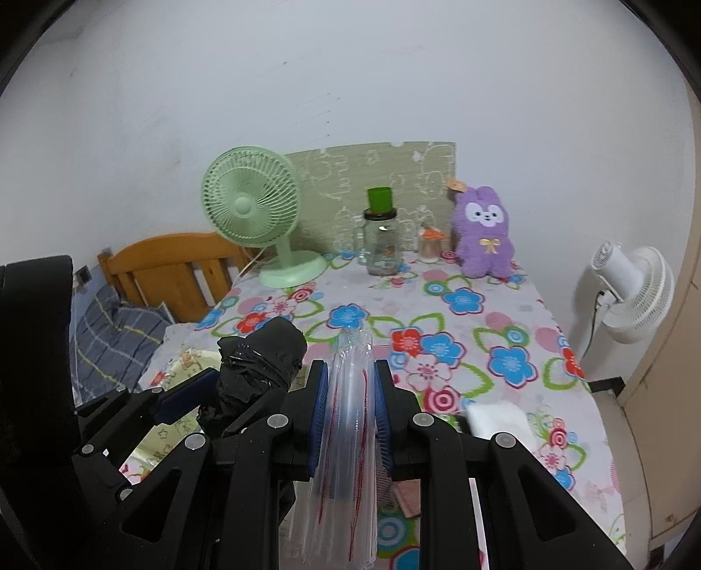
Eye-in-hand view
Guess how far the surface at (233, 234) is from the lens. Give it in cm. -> 51.0 centimeters.
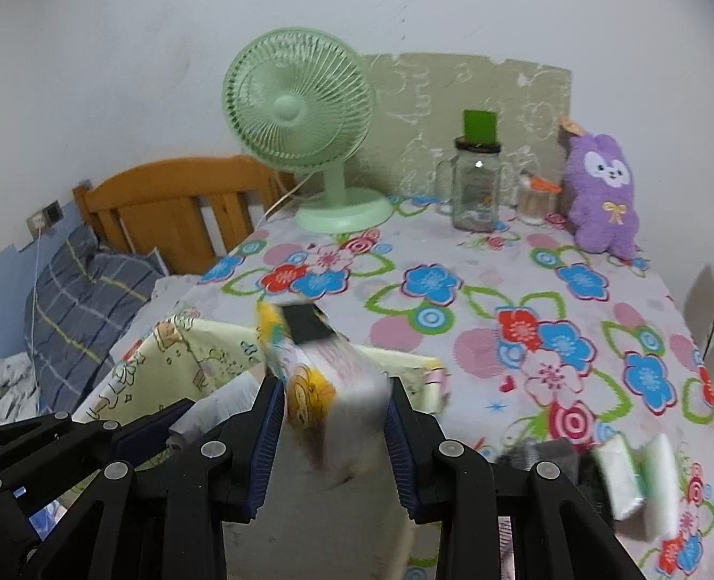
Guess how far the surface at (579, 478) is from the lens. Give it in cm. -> 14.9 centimeters.
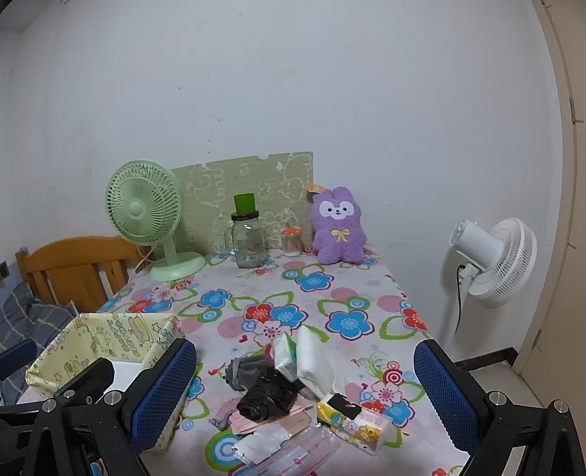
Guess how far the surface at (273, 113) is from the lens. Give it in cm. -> 70.0 centimeters.
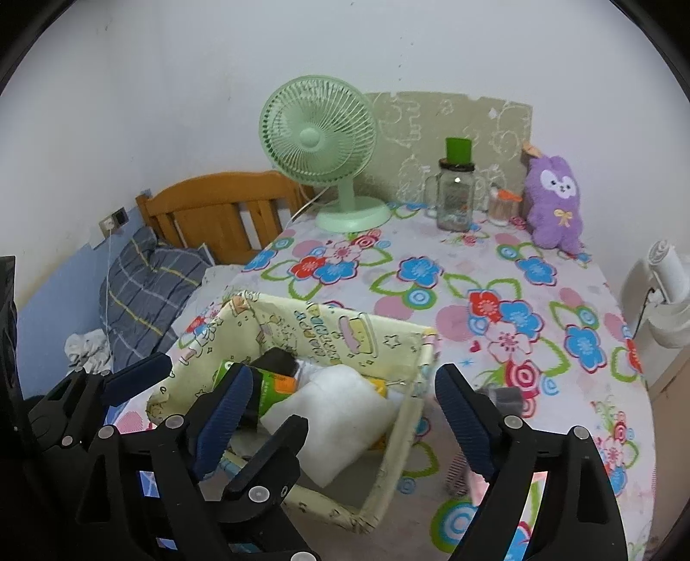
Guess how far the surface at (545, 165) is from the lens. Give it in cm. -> 39.4 centimeters.
